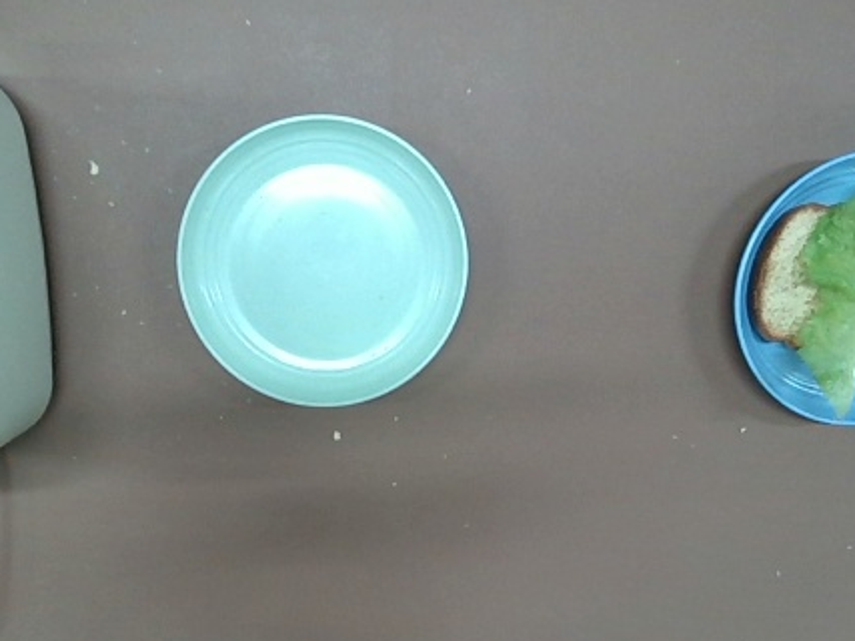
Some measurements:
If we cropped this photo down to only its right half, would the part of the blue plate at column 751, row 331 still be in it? Yes
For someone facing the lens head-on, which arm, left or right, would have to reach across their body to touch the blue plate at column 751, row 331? Right
